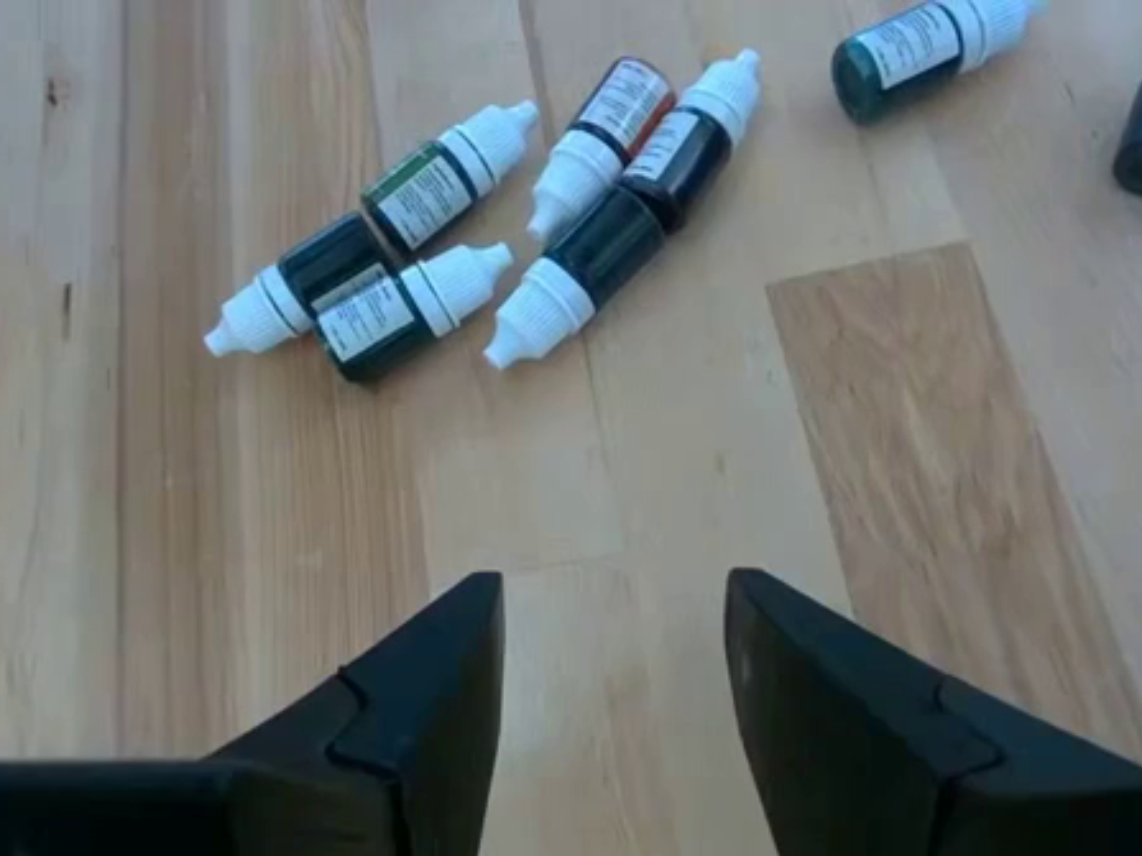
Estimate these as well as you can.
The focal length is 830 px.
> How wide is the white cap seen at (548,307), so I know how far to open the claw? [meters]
About 0.014 m
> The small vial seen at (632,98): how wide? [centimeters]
About 1.6 cm
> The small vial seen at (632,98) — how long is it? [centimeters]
About 4.9 cm
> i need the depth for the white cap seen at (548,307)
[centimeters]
About 18.4 cm
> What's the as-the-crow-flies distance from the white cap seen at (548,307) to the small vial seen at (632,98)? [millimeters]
About 55 mm
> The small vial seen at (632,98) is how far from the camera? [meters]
About 0.193 m
